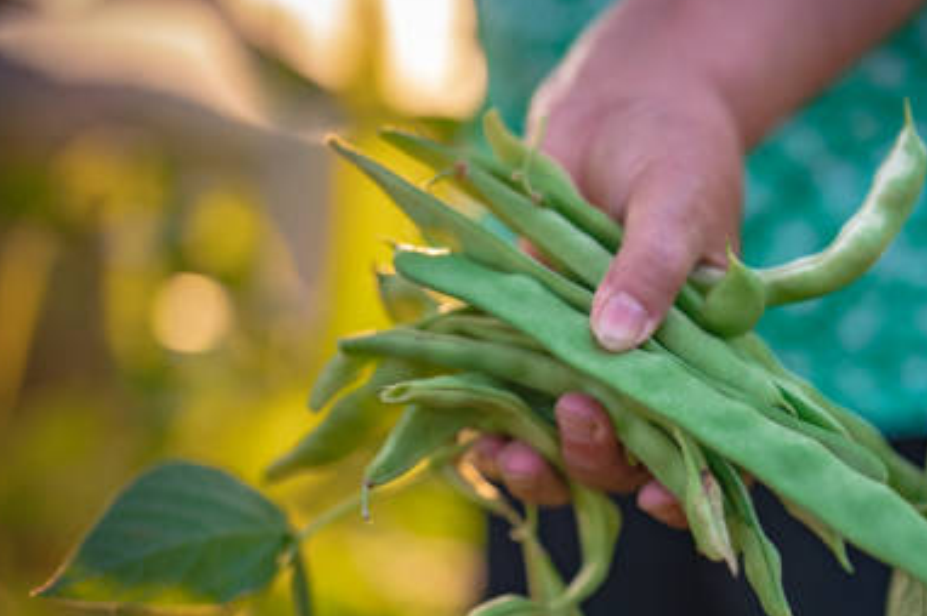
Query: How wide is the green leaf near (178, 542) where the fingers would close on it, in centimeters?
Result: 3.6 centimeters
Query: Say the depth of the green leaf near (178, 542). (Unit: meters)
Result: 0.390 meters
